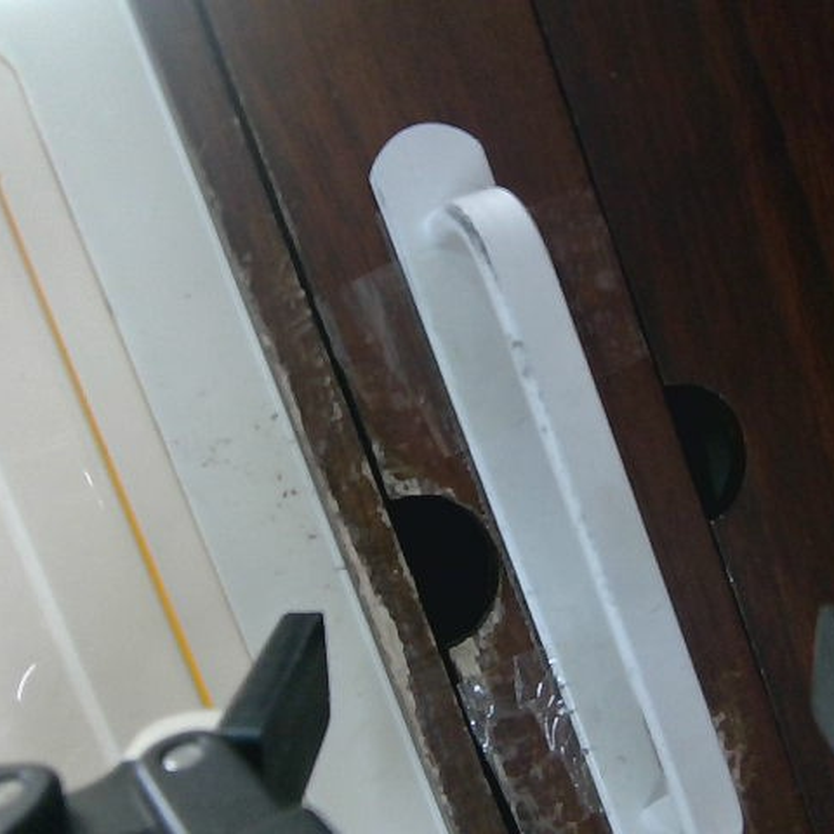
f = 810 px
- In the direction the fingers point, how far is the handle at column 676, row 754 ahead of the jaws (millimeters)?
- ~8 millimeters
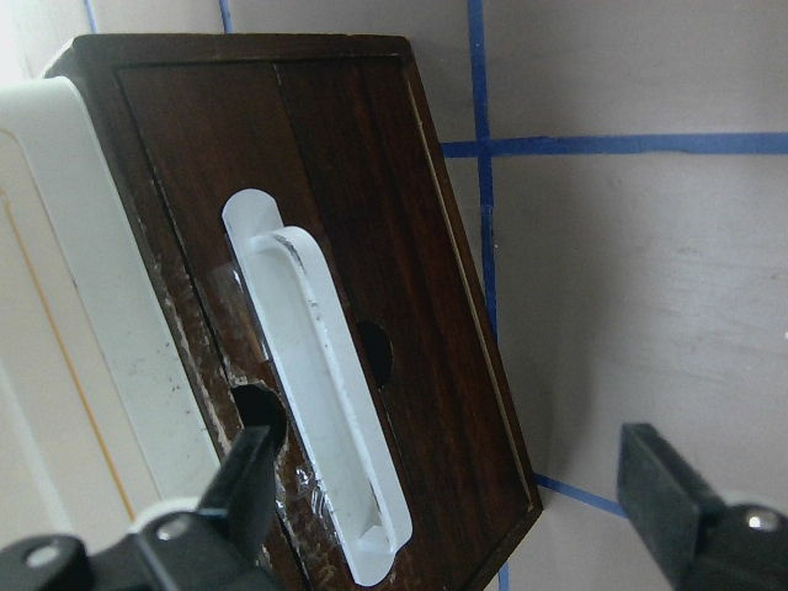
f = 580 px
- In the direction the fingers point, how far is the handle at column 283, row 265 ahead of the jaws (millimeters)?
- ~106 millimeters
